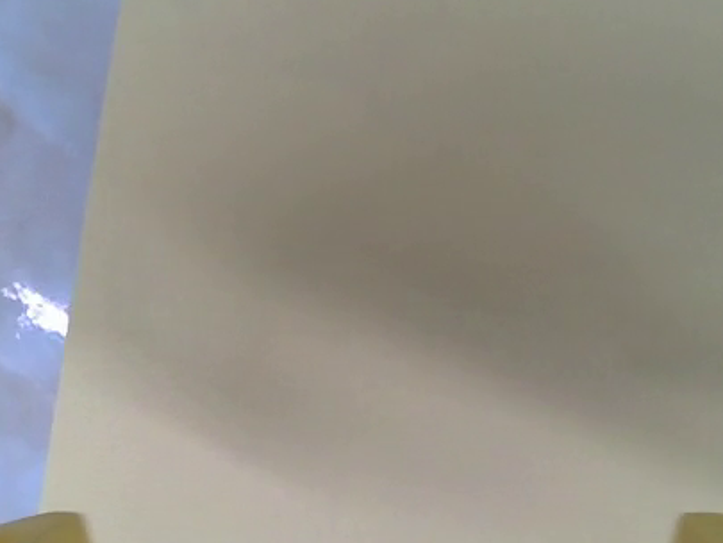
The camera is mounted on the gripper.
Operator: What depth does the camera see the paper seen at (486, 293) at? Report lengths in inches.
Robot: 4.6 in
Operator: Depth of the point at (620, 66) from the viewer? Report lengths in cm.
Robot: 10.5 cm
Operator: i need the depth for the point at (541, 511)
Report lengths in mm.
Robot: 125 mm
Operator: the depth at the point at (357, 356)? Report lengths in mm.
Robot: 120 mm
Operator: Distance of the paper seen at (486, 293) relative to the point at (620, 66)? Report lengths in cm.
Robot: 4.1 cm
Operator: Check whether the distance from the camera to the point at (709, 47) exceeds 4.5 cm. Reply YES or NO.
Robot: YES
